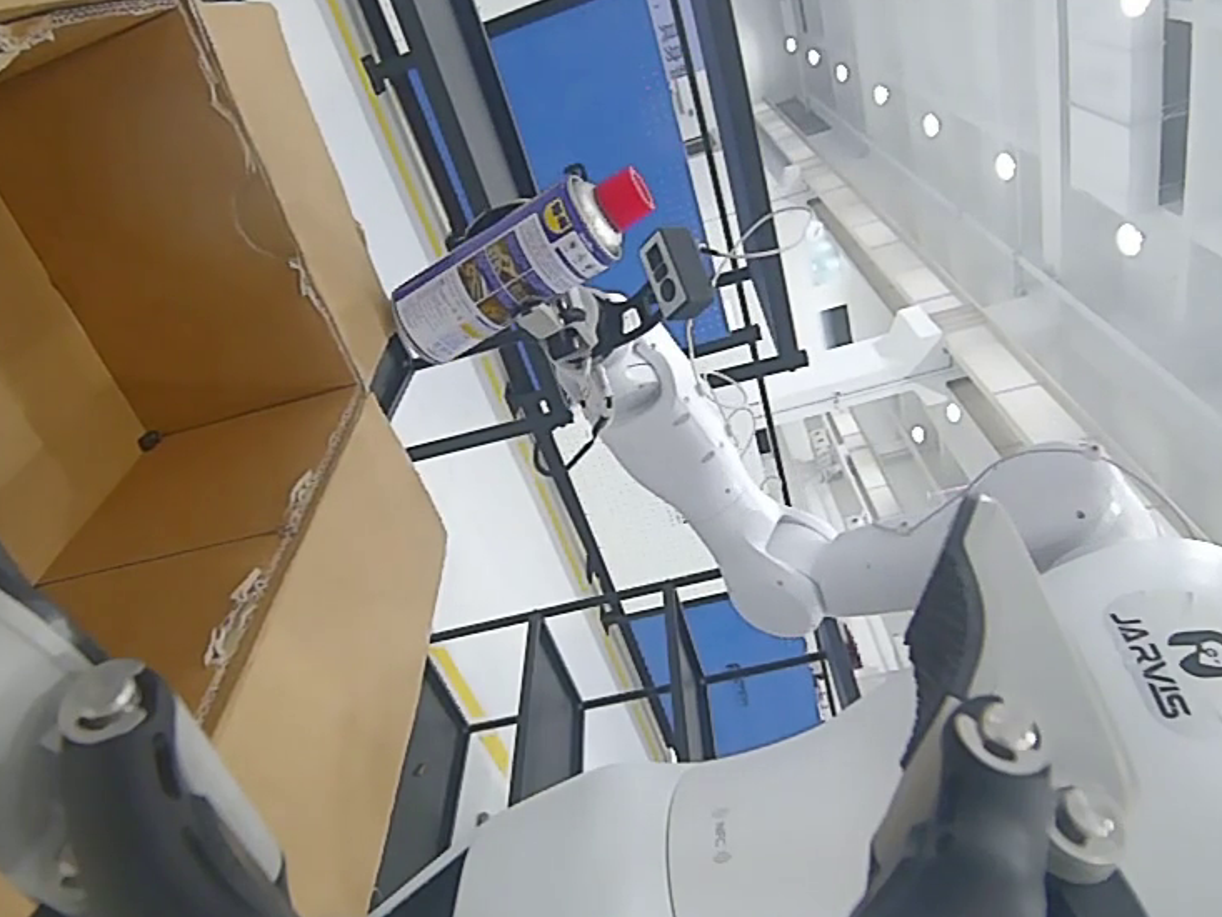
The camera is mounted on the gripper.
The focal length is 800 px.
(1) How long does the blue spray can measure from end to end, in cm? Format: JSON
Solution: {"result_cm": 19.9}
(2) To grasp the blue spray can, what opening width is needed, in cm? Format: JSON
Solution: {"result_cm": 6.3}
